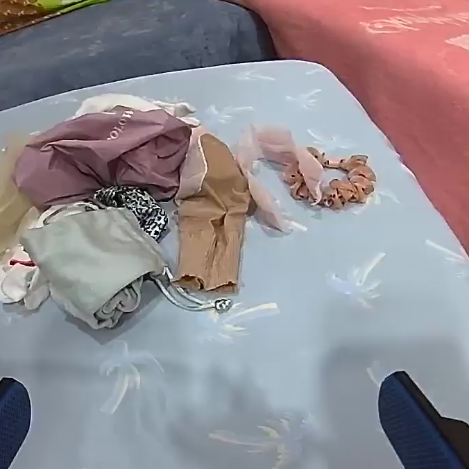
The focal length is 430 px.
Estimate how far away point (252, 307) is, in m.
0.28
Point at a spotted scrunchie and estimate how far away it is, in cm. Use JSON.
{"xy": [135, 200], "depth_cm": 34.2}
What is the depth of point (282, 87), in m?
0.48
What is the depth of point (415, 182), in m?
0.35
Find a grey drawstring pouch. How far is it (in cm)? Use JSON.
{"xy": [93, 260], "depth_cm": 26.2}
